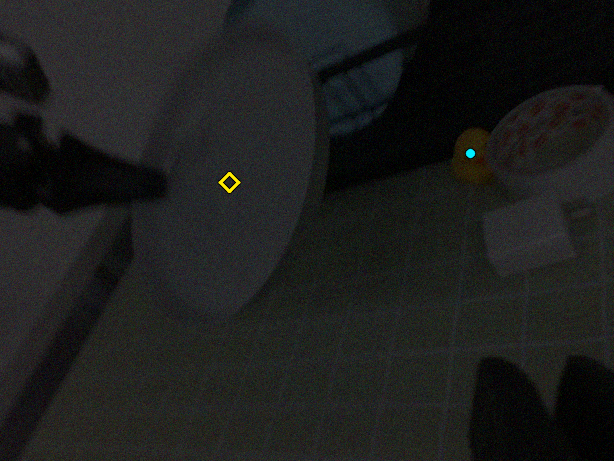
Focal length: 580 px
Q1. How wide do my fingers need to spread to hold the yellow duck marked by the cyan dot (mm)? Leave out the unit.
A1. 27

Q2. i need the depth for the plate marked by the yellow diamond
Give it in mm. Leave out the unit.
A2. 378

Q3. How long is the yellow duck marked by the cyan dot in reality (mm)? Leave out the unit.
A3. 44

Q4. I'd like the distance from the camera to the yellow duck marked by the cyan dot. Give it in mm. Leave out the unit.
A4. 457

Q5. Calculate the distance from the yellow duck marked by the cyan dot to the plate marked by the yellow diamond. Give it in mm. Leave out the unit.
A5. 198

